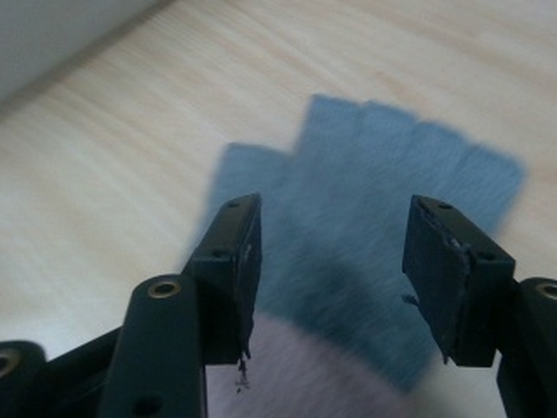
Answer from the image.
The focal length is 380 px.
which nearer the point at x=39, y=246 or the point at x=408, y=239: the point at x=408, y=239
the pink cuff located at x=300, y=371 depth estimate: 0.115 m
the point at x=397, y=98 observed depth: 0.179 m
